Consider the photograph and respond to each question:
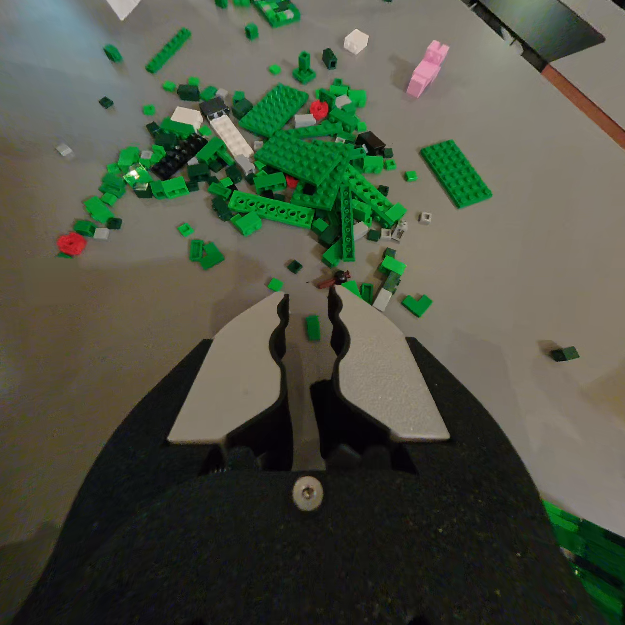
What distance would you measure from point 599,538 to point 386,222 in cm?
19.1

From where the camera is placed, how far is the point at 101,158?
20.9cm

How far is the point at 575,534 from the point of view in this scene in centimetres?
10.6

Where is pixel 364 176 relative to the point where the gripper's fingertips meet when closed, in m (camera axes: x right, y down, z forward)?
(0.045, -0.104, 0.075)

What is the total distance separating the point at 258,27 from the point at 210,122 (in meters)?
0.143

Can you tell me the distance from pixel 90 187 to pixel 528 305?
0.339 metres

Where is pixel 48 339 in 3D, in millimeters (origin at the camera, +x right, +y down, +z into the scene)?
(-167, 17, 165)

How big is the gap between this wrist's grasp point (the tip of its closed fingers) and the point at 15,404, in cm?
18.4

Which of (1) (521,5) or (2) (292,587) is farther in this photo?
(1) (521,5)

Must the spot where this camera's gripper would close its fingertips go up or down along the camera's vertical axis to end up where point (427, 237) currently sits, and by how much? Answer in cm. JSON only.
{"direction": "up", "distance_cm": 4.9}

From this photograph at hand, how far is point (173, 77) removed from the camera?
0.790ft

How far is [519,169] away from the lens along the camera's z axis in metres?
0.230

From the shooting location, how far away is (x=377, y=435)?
0.213 feet

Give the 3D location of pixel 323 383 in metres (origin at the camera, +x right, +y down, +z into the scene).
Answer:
(0.007, 0.045, 0.166)

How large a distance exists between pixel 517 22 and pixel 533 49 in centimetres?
4.4

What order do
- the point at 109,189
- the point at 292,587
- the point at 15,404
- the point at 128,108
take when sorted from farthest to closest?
1. the point at 128,108
2. the point at 109,189
3. the point at 15,404
4. the point at 292,587

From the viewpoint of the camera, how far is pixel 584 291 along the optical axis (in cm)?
19.6

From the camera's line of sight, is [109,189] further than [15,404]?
Yes

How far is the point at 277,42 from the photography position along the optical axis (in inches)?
10.38

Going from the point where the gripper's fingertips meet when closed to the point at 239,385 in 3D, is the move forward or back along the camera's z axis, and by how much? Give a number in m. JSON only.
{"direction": "back", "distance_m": 0.067}

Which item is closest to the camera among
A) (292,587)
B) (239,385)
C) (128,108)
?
(292,587)

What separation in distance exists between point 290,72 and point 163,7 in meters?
0.158

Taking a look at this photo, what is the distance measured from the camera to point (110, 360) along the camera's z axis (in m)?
0.164

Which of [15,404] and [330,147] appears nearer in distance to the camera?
[15,404]

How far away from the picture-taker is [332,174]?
201 millimetres

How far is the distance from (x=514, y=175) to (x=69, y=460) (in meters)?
0.379

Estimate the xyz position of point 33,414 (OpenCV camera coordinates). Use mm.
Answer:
(-162, 59, 152)
